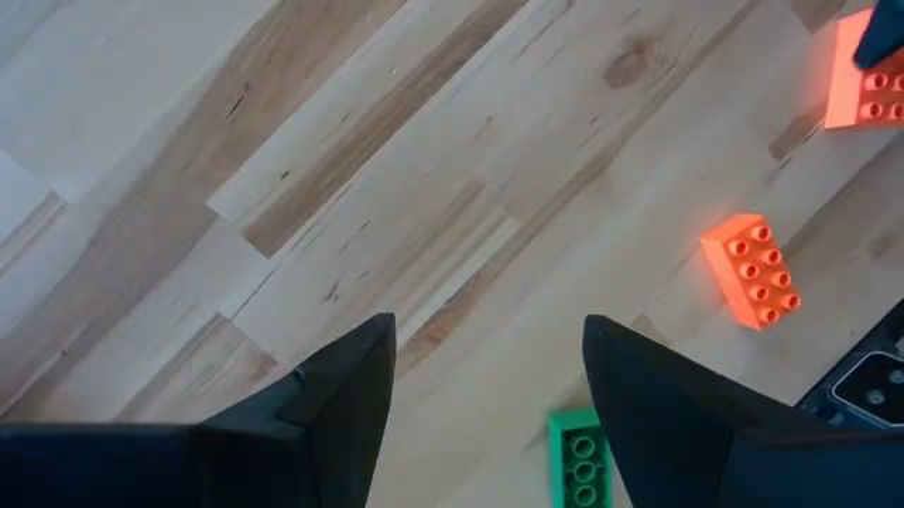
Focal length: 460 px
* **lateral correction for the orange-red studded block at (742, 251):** Right.
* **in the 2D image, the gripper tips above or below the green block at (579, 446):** Above.
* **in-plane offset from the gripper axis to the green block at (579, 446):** 2.6 in to the right and 5.8 in down.
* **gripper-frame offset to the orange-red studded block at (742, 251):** 6.2 in to the right, 1.3 in down and 6.2 in forward.
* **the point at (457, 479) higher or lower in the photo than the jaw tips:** Lower.
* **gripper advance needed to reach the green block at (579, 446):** 5.0 in.
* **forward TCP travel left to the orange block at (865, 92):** 7.4 in.
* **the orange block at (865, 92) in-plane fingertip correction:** 9.1 in to the right and 2.2 in up.
